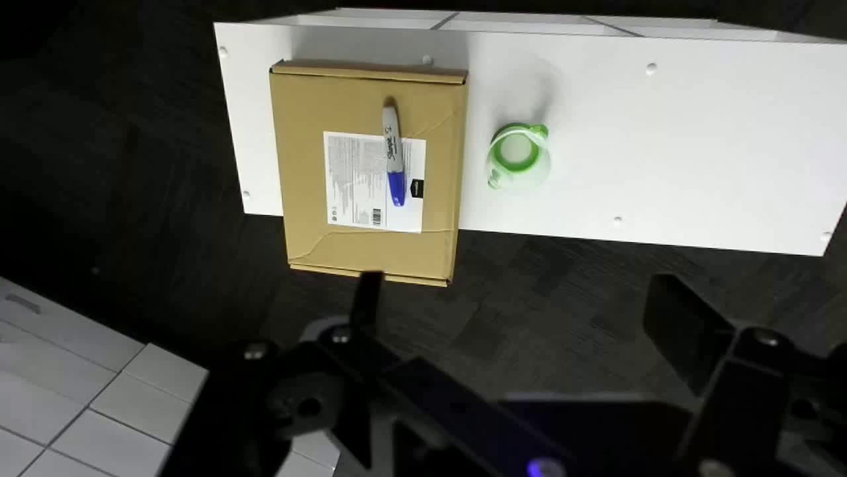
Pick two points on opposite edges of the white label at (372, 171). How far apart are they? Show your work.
True span ≈ 13.5 cm
Edges: (368, 228), (376, 135)
Span in the image = √((376 - 368)² + (228 - 135)²) = 93 px
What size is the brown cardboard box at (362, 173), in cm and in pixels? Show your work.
True span ≈ 30.2 cm
Edges: (357, 274), (369, 66)
Span in the image = √((369 - 357)² + (274 - 66)²) = 208 px
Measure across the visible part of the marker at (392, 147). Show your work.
True span ≈ 14.5 cm
Edges: (387, 99), (400, 206)
Span in the image = √((400 - 387)² + (206 - 99)²) = 108 px
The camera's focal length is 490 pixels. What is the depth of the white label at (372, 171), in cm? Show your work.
Depth = focal length × true span / span in the image = 490 × 13.5 / 93 = 71.1 cm
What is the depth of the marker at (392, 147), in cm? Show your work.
Depth = focal length × true span / span in the image = 490 × 14.5 / 108 = 65.8 cm
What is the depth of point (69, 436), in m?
1.341
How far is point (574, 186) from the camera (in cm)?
73.5
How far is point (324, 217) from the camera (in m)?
0.705
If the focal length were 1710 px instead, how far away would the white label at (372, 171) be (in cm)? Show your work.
Depth = focal length × true span / span in the image = 1710 × 13.5 / 93 = 248.2 cm
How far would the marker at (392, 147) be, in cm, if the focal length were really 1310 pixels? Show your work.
Depth = focal length × true span / span in the image = 1310 × 14.5 / 108 = 175.9 cm
